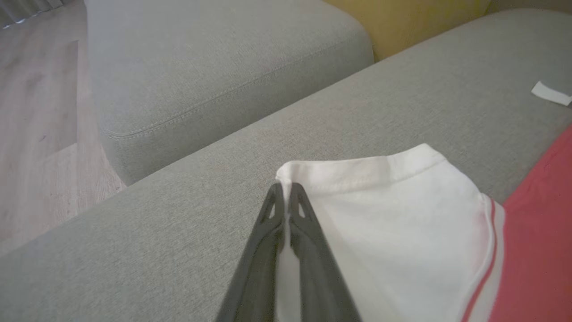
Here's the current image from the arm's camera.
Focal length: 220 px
What is the distance between the camera and point [353, 25]? No need to be exact. Spell it out. Answer: forty-five centimetres
Which is the more faraway one, point [403, 57] or point [140, 203]? Answer: point [403, 57]
Which sits in front relative to the camera, point [426, 114] or point [187, 84]? Answer: point [426, 114]
Tell me the distance between the camera and point [471, 14]. No need to be exact. Spell it out. Answer: forty-seven centimetres
Camera-to-point [166, 302] range? No need to be exact. Spell it out. Answer: fifteen centimetres
Point [403, 57] to point [166, 302], how far? No need to be exact. Spell it out. Answer: thirty-eight centimetres
